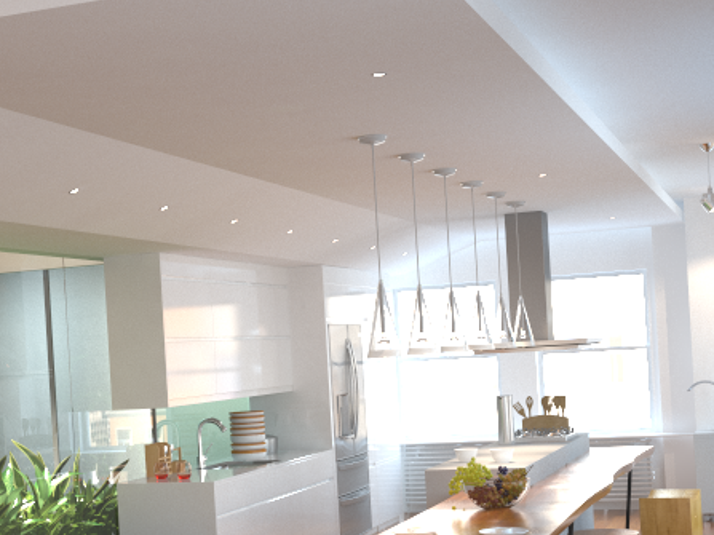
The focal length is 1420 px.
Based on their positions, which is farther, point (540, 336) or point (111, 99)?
point (540, 336)

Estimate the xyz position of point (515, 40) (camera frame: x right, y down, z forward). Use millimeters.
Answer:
(512, -741, 4807)

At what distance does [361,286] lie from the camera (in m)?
12.2

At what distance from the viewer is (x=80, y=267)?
8.69m

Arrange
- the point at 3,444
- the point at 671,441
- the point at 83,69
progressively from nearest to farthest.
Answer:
the point at 83,69 < the point at 3,444 < the point at 671,441

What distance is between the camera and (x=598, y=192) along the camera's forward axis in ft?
31.6

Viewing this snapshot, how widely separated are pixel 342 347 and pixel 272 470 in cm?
196

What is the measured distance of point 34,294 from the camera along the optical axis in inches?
319

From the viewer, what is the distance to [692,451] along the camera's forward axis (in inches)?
505

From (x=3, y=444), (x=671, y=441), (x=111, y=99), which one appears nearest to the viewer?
(x=111, y=99)

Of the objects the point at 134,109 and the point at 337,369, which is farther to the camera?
the point at 337,369

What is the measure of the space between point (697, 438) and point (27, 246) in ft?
20.9

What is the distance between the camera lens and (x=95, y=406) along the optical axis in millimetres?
8728

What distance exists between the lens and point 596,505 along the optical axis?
1310cm

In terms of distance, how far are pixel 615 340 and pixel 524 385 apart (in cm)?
91

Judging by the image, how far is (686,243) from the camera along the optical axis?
12460mm

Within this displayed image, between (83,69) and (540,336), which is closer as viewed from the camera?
(83,69)

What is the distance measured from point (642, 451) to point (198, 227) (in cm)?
430

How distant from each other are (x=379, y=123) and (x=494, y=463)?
333 cm

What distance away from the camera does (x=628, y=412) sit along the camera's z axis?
13.2 meters

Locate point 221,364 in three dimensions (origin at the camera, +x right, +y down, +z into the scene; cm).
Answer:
(-94, 67, 974)

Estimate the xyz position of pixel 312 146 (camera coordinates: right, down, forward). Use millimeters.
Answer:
(-210, -556, 6582)

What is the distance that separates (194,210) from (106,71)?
316 centimetres
